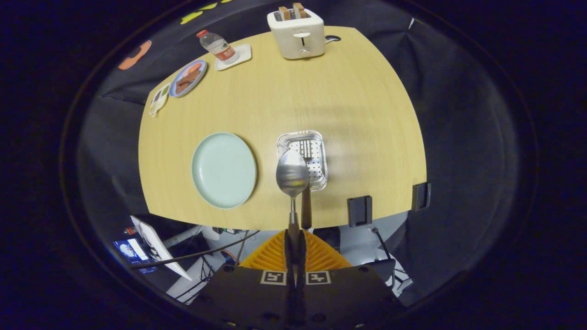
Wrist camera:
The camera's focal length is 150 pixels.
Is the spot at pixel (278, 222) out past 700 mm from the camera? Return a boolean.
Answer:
false
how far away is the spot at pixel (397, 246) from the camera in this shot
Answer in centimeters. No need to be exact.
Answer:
Looks like 94 cm.
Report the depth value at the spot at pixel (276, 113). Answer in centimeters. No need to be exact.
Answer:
34 cm.
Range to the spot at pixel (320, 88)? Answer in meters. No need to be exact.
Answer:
Approximately 0.32 m.
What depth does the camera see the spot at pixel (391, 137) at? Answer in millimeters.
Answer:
Looks like 308 mm.
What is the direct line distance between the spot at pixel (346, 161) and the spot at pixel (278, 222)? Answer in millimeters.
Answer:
The distance is about 242 mm.
